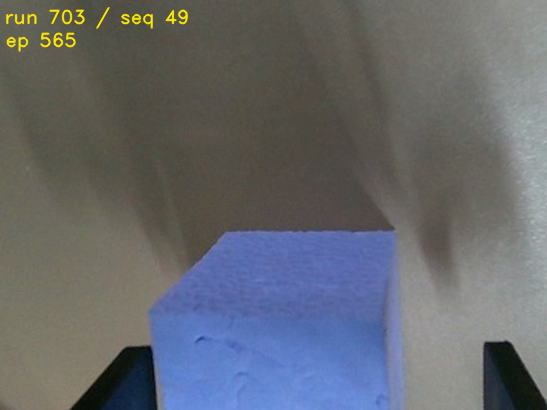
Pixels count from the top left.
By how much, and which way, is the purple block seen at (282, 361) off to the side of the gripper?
0.7 cm to the left.
